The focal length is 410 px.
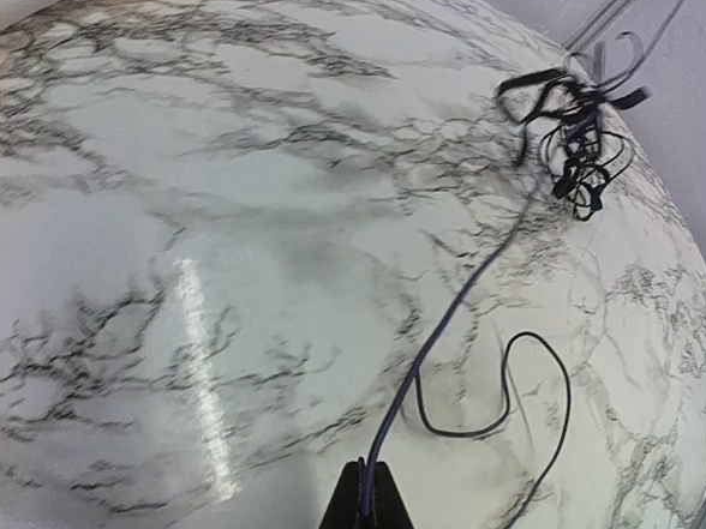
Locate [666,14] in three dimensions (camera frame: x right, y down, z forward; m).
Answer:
(0.591, -0.477, 0.504)

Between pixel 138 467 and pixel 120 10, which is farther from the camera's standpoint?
pixel 120 10

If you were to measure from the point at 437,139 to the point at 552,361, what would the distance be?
0.15 metres

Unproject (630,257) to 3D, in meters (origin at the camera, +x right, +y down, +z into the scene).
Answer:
(0.253, -0.007, 0.310)

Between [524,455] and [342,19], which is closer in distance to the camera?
[524,455]

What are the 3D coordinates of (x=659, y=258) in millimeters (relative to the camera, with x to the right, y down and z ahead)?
(332, -7, 352)

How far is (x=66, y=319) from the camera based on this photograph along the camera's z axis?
0.358ft

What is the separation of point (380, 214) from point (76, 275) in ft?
0.44

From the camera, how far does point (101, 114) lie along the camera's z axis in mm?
149

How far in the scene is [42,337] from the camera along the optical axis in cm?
10.3

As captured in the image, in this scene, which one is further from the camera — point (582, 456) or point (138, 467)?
point (582, 456)

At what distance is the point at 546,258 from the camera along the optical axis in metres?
0.24

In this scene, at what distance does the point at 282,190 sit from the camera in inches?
6.79

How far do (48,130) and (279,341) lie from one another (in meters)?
0.14

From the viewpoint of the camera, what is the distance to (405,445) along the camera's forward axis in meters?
0.14

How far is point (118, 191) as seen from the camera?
0.14 m

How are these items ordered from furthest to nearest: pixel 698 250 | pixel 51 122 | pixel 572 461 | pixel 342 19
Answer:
1. pixel 698 250
2. pixel 342 19
3. pixel 572 461
4. pixel 51 122

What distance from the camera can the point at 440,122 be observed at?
25.8 cm

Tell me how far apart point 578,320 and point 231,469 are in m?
0.21

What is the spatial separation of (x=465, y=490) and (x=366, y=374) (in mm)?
63

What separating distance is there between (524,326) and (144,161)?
0.647 ft

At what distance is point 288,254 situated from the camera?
0.16m

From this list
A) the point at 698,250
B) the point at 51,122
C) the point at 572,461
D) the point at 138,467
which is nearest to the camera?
the point at 138,467
